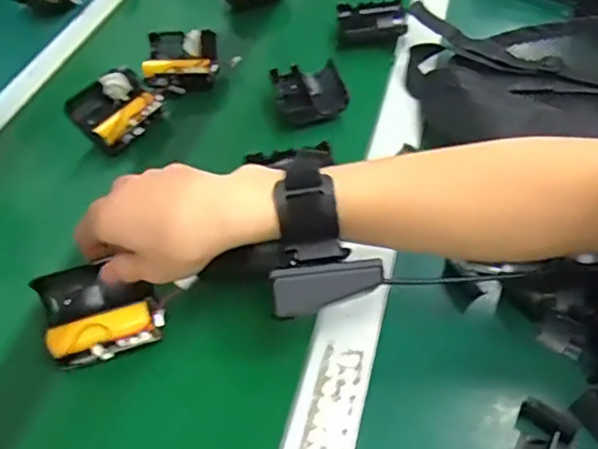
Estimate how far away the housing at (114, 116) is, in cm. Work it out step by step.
Endpoints: (139, 78), (84, 133)
Real span: about 8.1 cm
Span in the image = sqrt((139 - 84)^2 + (133 - 78)^2) = 78 px
Focal length: about 590 px
Distance = focal length * real span / span in the image = 590 * 8.1 / 78 = 61.3 cm
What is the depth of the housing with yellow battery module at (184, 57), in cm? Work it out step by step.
Endpoints: (141, 63), (219, 63)
Real span: about 8.7 cm
Span in the image = 219 - 141 = 78 px
Distance = focal length * real span / span in the image = 590 * 8.7 / 78 = 65.8 cm
